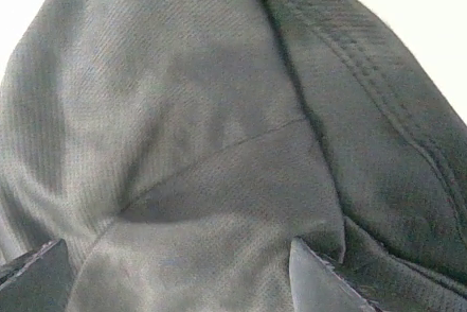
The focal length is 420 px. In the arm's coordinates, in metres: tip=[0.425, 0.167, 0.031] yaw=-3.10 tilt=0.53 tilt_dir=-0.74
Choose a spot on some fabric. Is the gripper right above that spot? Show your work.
Fabric: at (205, 108)
Going straight down, the gripper lands at: (178, 247)
Error right in the picture: about 0.007 m
Error up in the picture: about 0.050 m
Picture right, in the arm's axes = (cos(yaw), sin(yaw)) = (cos(-3.10), sin(-3.10)) = (-0.999, -0.042)
Picture up, in the arm's axes = (-sin(yaw), cos(yaw)) = (0.042, -0.999)
Move = error right * picture right + error up * picture up = 0.007 * (-0.999, -0.042) + 0.050 * (0.042, -0.999) = (-0.005, -0.050) m
Target = tip + move = (0.425, 0.167) + (-0.005, -0.050) = (0.420, 0.117) m
Distance to move = sqrt((-0.005)^2 + (-0.050)^2) = 0.050 m
Lined up (within 0.02 m)? 0.050 >= 0.02, so no
